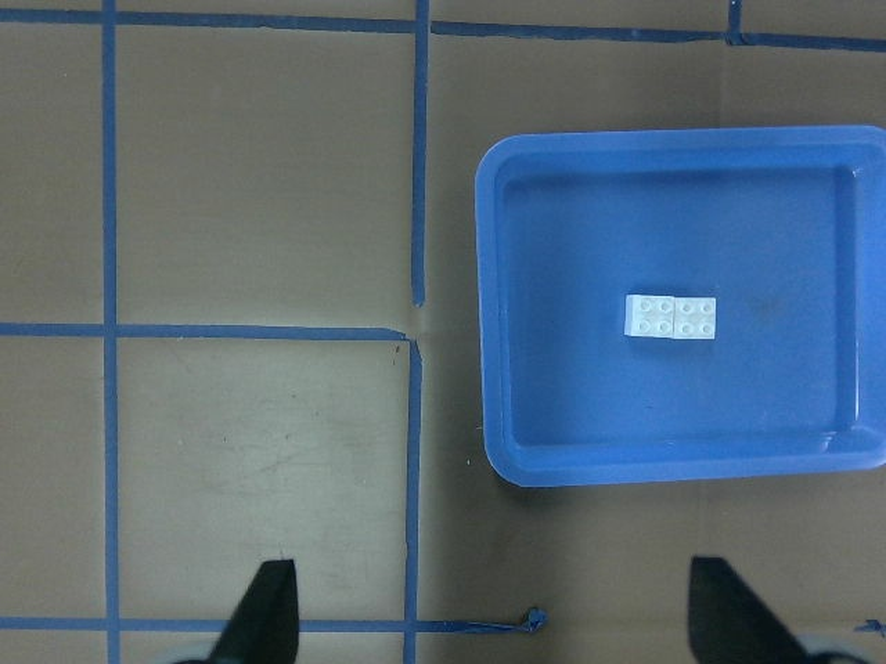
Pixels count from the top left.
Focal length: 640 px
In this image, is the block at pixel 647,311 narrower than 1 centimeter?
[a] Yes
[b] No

[b]

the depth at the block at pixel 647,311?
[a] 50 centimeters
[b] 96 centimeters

[a]

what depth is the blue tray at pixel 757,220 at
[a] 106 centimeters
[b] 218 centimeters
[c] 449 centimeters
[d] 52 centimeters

[d]

